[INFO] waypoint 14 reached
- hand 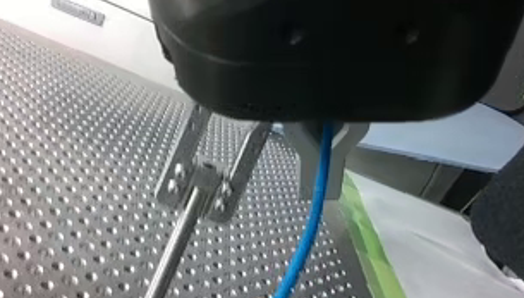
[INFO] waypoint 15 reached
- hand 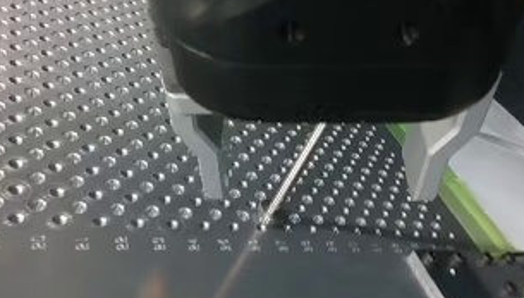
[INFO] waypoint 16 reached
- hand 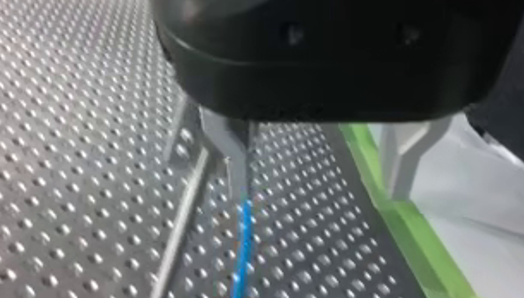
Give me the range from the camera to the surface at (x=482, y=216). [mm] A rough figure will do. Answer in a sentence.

Its depth is about 516 millimetres.

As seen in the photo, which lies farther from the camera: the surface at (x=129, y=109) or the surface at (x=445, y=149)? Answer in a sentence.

The more distant is the surface at (x=445, y=149).

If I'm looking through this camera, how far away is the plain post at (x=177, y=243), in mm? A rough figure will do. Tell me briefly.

227 millimetres from the camera.

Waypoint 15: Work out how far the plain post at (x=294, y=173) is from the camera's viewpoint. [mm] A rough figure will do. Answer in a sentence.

The plain post at (x=294, y=173) sits about 320 millimetres away.

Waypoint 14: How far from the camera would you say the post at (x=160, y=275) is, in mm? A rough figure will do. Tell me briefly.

Roughly 216 millimetres from the viewpoint.

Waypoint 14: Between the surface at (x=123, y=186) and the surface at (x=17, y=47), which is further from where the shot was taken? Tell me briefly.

The surface at (x=17, y=47), I'd say.

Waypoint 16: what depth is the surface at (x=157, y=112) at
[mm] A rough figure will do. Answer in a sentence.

The depth is 463 millimetres.

